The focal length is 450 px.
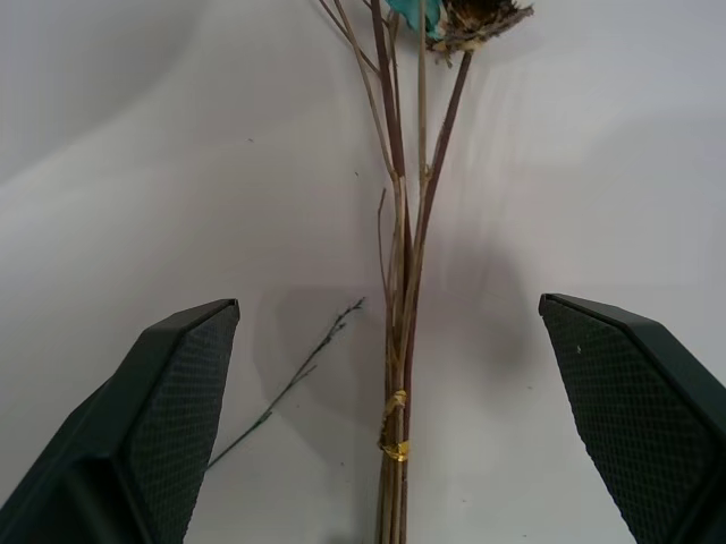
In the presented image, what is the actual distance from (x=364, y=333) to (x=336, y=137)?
0.057 meters

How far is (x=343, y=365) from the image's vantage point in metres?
0.118

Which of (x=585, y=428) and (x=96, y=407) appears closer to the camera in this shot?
(x=96, y=407)

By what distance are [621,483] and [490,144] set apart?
0.091m

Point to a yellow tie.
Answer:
(398, 452)

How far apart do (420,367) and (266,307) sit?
4.4 cm

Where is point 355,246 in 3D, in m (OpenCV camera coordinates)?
(0.000, -0.007, 0.123)

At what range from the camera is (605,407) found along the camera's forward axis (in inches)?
3.11

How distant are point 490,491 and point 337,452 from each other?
1.52 inches

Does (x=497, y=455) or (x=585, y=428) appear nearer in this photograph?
(x=585, y=428)

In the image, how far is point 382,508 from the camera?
0.106m

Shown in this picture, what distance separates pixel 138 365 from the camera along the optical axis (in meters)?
0.068

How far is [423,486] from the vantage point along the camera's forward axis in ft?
0.363

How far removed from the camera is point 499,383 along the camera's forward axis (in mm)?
114

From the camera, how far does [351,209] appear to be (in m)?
0.125

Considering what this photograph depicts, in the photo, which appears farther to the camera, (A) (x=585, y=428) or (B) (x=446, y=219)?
(B) (x=446, y=219)

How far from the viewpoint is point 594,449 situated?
0.082m

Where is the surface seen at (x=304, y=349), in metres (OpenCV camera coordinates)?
(-0.014, 0.021, 0.119)
